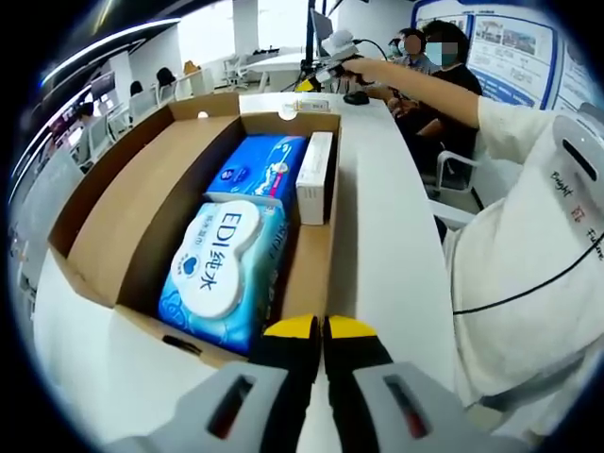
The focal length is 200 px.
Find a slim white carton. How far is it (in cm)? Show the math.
Location: (314, 177)
Opposite edges: (298, 176), (324, 179)
Span in the image = sqrt((324 - 298)^2 + (179 - 176)^2) = 26 px
True span ≈ 2.6 cm
Distance = focal length * true span / span in the image = 200 * 2.6 / 26 = 20.0 cm
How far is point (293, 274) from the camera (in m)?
0.20
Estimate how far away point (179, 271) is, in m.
0.14
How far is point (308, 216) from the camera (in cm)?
22.5
